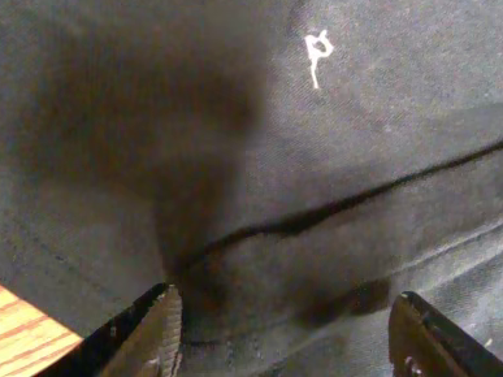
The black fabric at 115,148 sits 4.5 in from the camera.
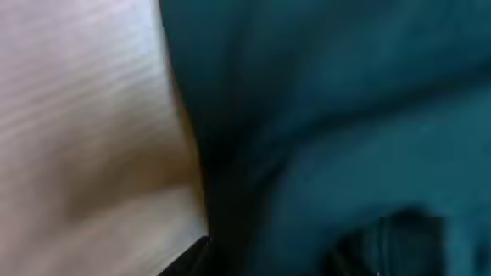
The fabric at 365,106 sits 5.5 in from the camera.
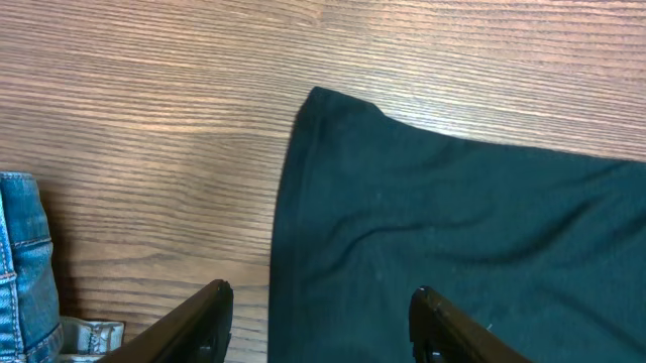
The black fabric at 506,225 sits 9.1 in from the camera.
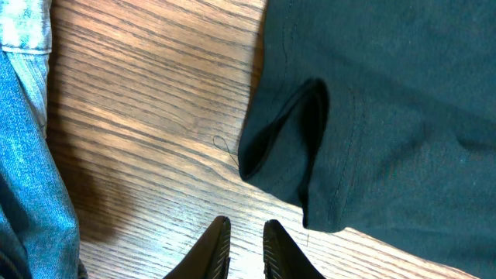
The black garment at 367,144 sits 5.9 in from the camera.
